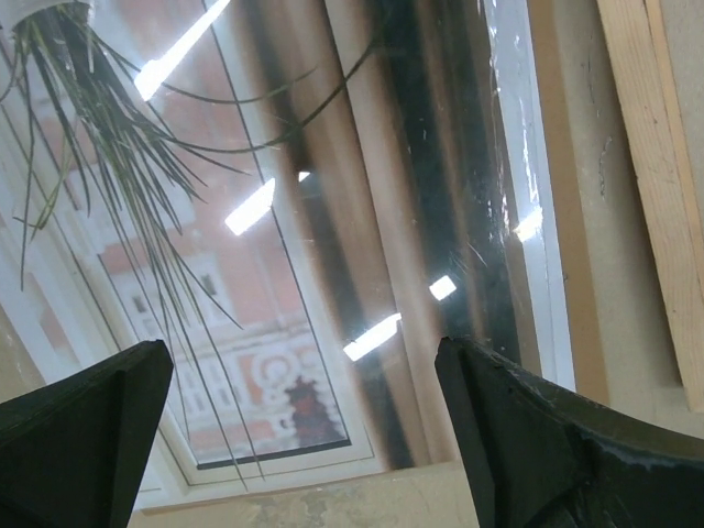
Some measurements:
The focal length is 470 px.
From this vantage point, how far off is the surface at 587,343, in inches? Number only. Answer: 10.0
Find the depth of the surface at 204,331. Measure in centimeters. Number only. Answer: 25.9
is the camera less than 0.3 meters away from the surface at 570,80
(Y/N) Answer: Y
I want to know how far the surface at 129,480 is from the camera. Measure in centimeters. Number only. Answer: 11.6
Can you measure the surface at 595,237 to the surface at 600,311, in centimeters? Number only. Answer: 4.1
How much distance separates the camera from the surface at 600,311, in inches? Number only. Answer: 9.8
